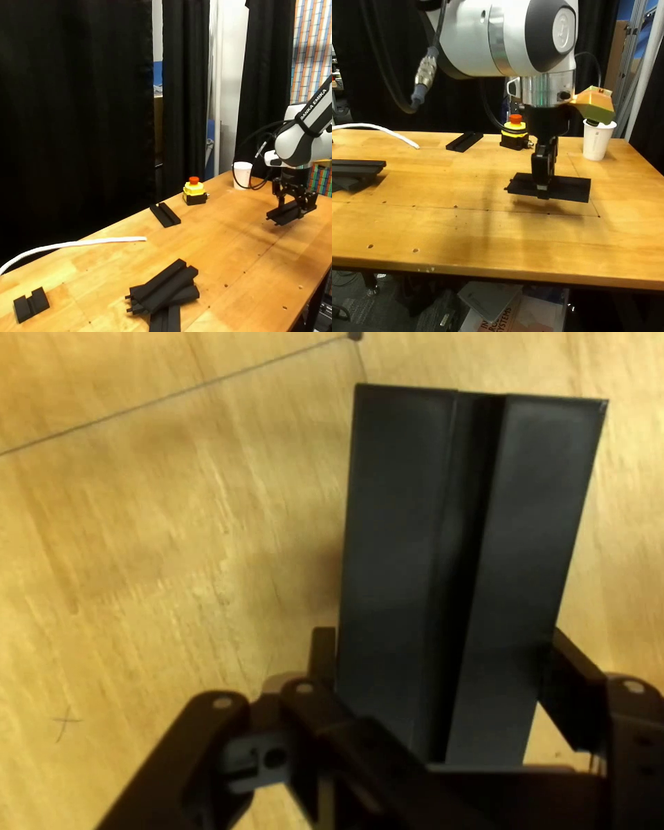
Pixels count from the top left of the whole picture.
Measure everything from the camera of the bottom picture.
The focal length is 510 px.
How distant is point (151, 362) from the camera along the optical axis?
0.661ft

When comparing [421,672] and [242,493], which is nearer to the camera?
[421,672]

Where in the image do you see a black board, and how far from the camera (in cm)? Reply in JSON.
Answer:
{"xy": [457, 567], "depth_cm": 15.2}

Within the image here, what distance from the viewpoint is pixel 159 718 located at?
0.780 feet

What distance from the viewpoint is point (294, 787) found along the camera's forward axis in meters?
0.119

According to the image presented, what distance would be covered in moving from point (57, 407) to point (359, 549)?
14.7 cm

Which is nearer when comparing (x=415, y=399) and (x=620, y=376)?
(x=415, y=399)

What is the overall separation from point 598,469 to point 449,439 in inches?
4.10

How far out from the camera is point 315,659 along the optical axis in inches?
5.47

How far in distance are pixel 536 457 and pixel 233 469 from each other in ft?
0.402

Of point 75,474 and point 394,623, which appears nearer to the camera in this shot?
point 394,623

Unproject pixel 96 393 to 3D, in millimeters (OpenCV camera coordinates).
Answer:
(-94, -75, 205)

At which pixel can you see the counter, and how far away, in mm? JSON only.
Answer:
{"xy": [105, 608], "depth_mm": 227}

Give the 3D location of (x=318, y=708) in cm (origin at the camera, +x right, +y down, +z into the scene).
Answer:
(-0.3, 2.8, 11.2)

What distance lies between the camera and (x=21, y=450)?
21.2cm

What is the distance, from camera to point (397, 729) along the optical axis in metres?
0.160

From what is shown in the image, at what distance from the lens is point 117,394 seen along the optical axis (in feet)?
0.672

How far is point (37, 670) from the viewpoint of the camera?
9.24 inches
